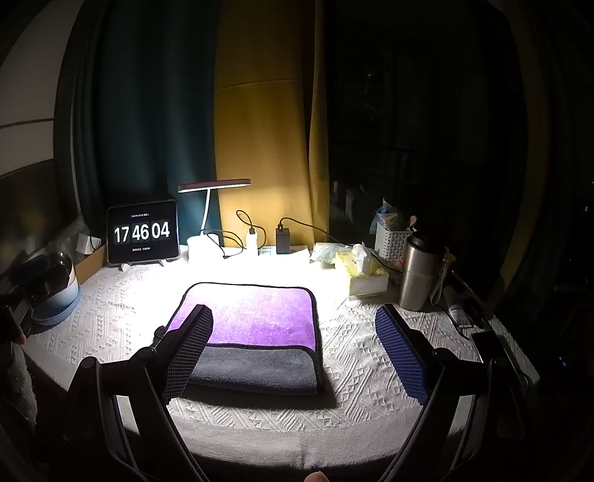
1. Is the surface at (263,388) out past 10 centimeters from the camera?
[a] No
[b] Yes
b
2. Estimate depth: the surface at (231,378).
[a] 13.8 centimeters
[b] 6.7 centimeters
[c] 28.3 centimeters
c
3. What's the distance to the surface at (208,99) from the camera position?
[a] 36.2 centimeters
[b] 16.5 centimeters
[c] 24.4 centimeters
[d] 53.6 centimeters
d
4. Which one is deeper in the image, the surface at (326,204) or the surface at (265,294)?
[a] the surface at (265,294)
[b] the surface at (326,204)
b
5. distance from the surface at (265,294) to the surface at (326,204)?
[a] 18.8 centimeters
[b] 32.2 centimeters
b
